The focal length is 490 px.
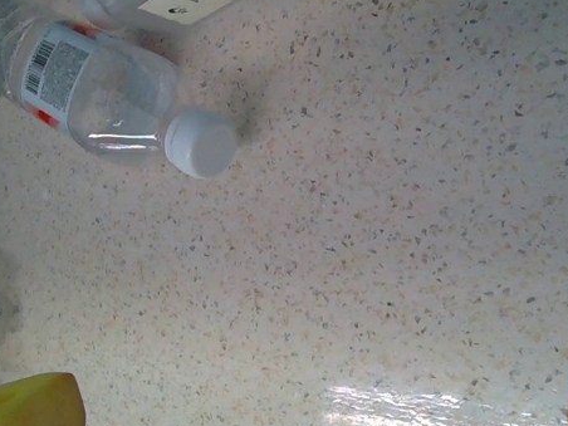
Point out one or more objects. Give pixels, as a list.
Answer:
- clear white-capped bottle (91, 91)

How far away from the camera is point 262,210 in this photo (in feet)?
0.85

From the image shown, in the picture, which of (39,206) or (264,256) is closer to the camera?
(264,256)

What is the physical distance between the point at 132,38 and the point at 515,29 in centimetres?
23.2

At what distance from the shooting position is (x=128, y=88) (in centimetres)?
24.4

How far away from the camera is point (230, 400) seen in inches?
11.21

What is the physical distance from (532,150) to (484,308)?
65 mm

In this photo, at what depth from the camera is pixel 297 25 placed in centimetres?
23.8

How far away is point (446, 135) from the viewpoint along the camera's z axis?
0.646 ft

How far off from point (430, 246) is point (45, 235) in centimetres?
31.6

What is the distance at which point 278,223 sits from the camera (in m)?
0.25

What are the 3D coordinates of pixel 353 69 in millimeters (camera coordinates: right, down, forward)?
(32, -65, 221)

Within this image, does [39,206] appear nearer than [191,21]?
No

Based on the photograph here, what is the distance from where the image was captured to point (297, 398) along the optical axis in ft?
0.83

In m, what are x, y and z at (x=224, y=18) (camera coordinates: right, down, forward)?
(-0.032, -0.105, 0.267)

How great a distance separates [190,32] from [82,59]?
64 mm

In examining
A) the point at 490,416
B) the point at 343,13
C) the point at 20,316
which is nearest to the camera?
the point at 490,416

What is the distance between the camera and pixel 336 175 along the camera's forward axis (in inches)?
9.09
